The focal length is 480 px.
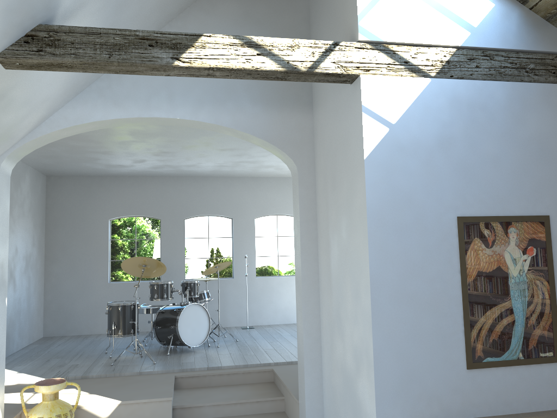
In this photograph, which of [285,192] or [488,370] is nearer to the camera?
[488,370]

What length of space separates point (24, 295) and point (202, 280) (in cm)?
283

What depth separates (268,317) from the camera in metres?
9.49

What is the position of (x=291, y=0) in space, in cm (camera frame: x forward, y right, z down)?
(470, 12, -203)

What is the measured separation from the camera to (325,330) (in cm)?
430

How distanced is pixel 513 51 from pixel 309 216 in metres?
2.14

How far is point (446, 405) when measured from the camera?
128 inches

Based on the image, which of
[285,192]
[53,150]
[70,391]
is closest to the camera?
[70,391]

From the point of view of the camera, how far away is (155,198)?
932 cm

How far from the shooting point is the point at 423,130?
3.42 metres

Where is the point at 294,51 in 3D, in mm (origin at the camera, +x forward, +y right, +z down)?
(3315, 110, -1079)

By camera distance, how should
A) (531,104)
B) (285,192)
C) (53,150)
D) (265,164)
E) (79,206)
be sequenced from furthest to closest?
(285,192), (79,206), (265,164), (53,150), (531,104)

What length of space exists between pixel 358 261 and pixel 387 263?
24 cm

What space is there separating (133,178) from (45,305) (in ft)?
9.19

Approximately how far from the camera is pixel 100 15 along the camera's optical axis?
3477 millimetres

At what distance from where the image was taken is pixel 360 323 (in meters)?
3.42

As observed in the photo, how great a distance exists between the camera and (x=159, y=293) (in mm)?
6914

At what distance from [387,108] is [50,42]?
2245mm

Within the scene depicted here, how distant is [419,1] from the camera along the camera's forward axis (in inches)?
139

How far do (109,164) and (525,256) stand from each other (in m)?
6.57

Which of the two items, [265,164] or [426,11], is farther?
[265,164]

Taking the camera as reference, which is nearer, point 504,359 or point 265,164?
point 504,359

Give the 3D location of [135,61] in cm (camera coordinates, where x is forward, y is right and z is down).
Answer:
(310, -92, -95)
